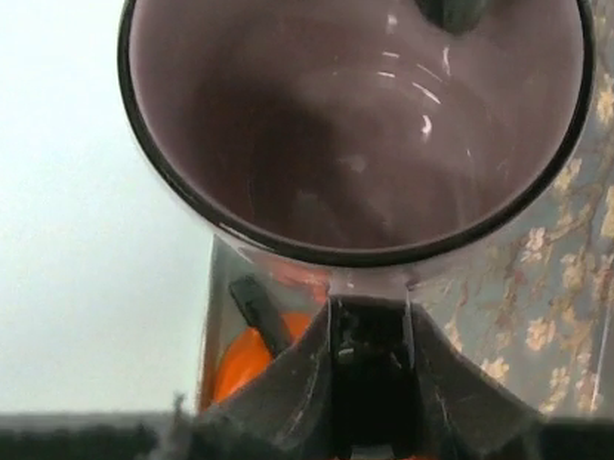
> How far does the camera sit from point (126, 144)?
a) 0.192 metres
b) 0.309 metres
b) 0.309 metres
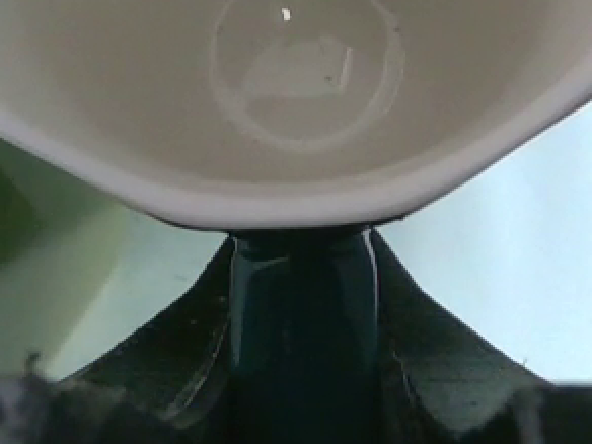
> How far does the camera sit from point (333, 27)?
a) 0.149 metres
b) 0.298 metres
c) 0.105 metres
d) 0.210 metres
a) 0.149 metres
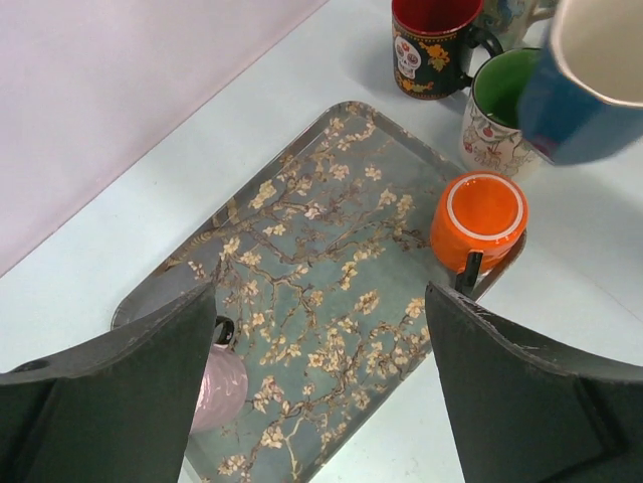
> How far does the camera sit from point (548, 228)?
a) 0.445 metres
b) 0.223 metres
a) 0.445 metres
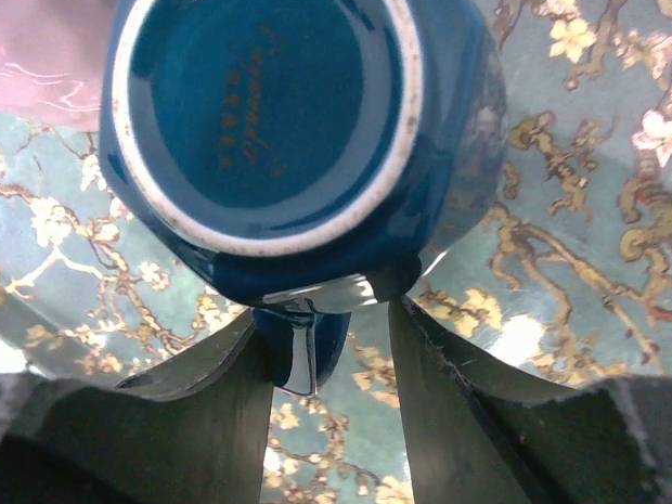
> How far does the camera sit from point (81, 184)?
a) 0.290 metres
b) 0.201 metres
b) 0.201 metres
